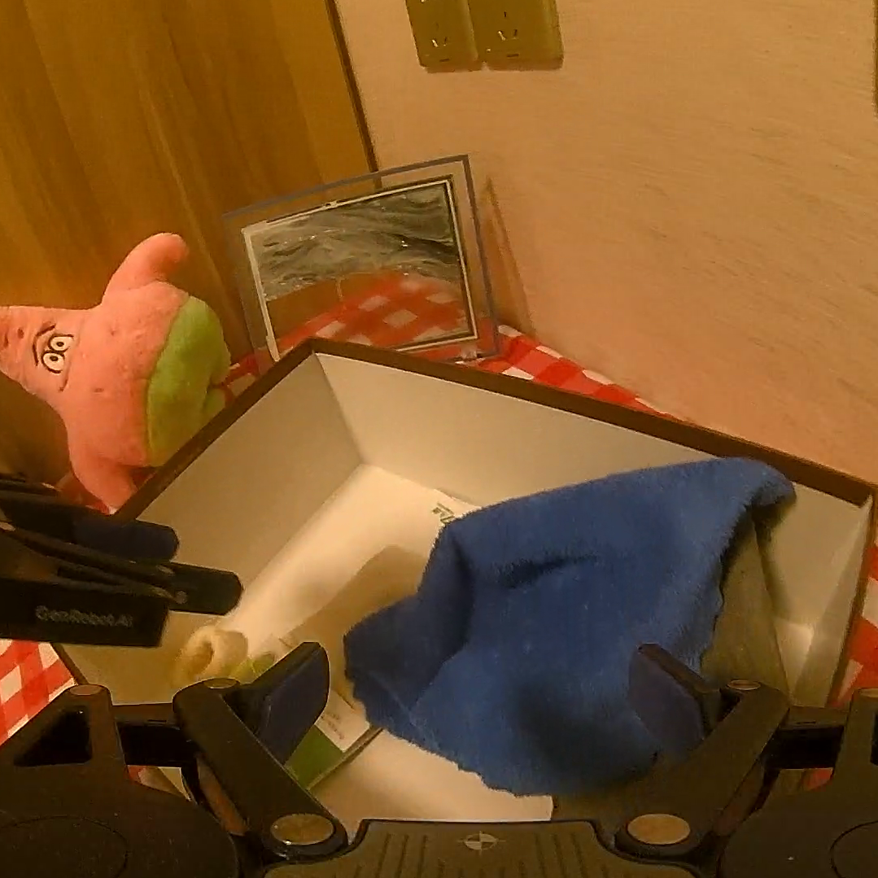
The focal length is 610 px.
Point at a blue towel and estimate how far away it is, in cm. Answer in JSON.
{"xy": [501, 666], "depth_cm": 26.8}
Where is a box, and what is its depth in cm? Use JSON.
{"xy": [325, 487], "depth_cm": 42.5}
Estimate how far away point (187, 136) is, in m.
0.44
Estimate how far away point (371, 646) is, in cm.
29.4
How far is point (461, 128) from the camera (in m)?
0.44
